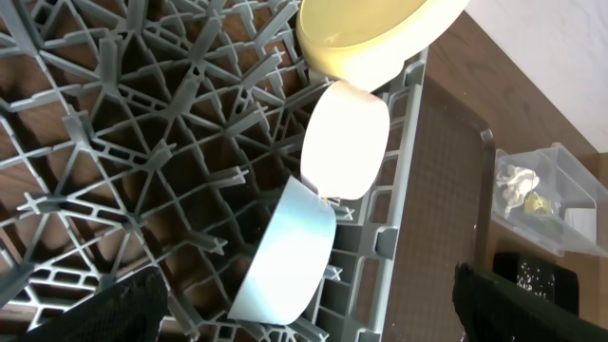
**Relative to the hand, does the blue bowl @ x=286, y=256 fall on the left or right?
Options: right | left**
left

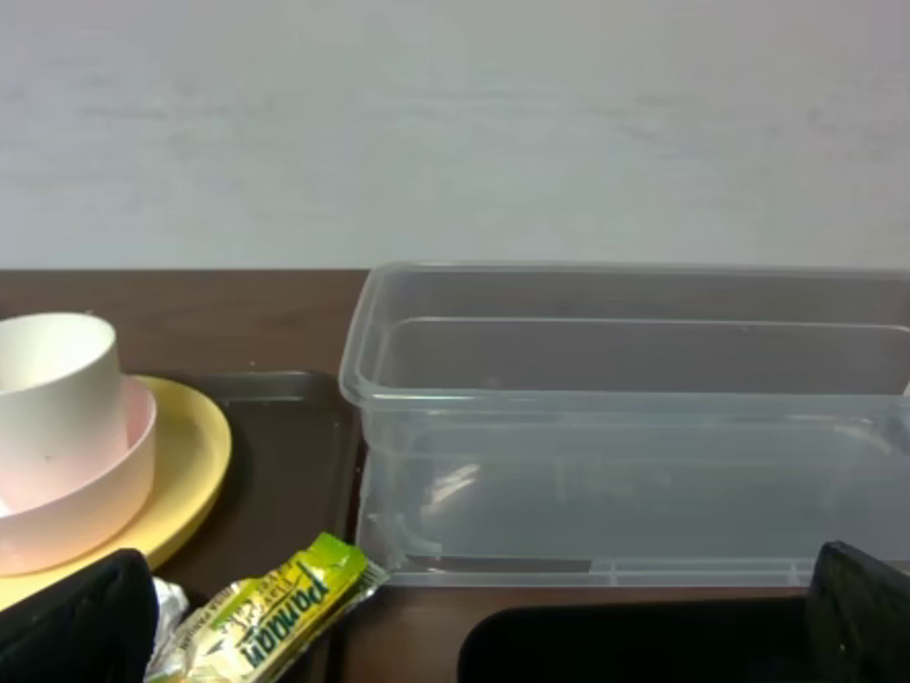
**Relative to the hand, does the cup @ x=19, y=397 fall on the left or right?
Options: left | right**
left

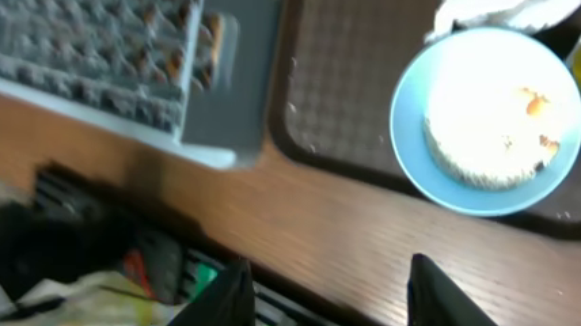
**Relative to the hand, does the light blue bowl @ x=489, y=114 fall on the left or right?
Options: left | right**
right

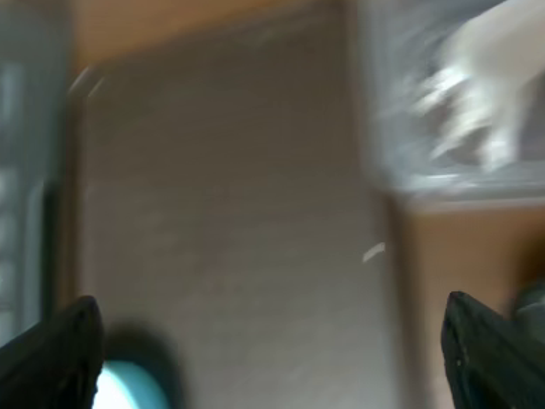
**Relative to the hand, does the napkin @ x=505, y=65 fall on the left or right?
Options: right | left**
right

